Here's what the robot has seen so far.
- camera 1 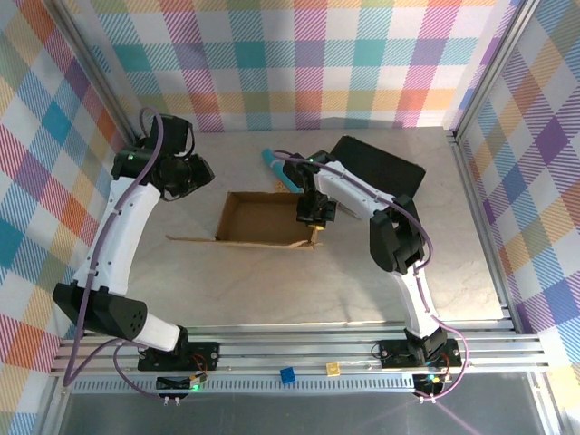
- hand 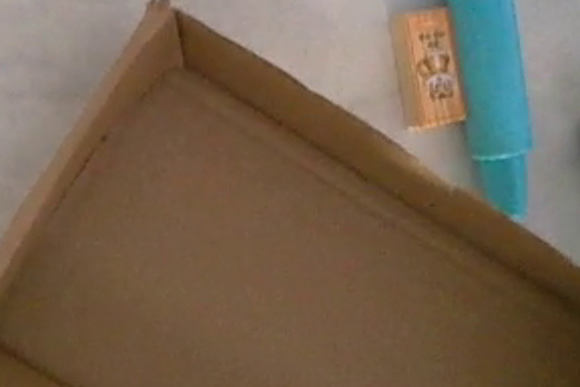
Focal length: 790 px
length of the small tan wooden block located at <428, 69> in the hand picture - 6.1 centimetres.
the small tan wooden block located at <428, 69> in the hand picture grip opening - 3.2 centimetres.
